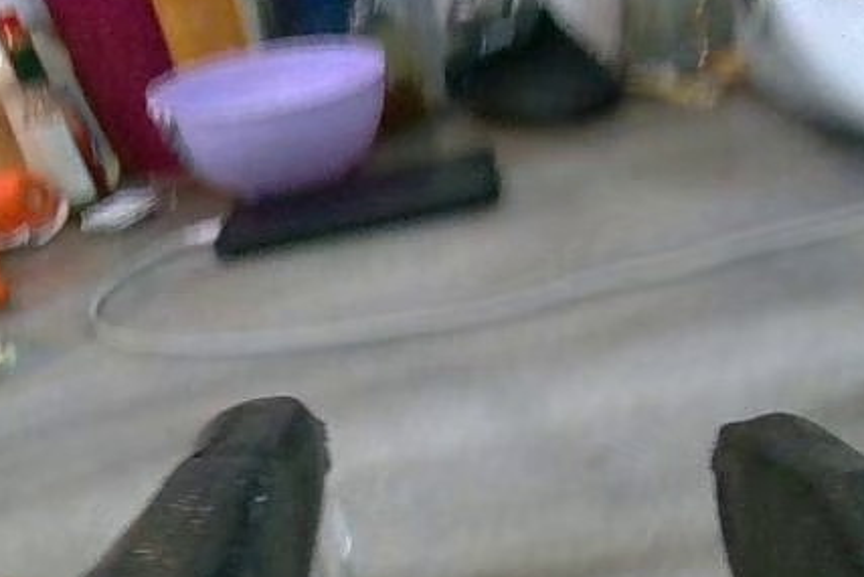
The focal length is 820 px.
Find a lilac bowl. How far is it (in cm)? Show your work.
Position in the image: (276, 118)
Edges: (171, 142), (383, 95)
Apparent size = √((383 − 171)² + (142 − 95)²) = 217 px
Physical size ≈ 12.1 cm
Distance = focal length × physical size ÷ apparent size = 820 × 12.1 ÷ 217 = 45.7 cm
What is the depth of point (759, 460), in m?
0.093
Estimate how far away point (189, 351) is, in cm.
35.1
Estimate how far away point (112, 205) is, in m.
0.538
